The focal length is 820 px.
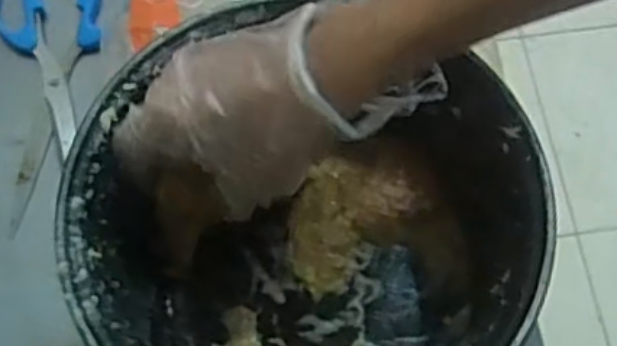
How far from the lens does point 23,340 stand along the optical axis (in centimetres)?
50.1

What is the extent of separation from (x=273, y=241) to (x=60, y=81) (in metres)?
0.188

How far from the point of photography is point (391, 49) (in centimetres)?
35.9

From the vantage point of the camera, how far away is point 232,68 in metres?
0.383

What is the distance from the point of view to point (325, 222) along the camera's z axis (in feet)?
1.636

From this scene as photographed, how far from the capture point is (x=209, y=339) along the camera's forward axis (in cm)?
49.3

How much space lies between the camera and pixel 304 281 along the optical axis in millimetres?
498

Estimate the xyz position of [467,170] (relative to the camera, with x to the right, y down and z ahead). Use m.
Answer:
(0.092, -0.002, 0.479)

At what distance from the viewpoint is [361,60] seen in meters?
0.361

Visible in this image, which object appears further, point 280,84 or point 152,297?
point 152,297

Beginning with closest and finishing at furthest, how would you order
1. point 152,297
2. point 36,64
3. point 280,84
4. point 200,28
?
point 280,84, point 200,28, point 152,297, point 36,64

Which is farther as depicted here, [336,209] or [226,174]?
[336,209]

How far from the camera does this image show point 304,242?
501 millimetres

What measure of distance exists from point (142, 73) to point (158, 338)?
0.161m

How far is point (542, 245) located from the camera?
0.382 metres

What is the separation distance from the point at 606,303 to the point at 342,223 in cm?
97.2

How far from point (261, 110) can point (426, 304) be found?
19.8 centimetres

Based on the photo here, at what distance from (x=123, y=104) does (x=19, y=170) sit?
148mm

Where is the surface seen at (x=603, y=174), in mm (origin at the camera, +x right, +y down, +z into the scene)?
(530, 3, 1496)

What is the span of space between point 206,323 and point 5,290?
13.2 centimetres

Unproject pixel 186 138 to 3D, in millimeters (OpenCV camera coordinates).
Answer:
(-58, -16, 385)

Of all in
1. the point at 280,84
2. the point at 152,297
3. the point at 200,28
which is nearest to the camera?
the point at 280,84

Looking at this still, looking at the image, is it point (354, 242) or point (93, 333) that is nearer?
point (93, 333)
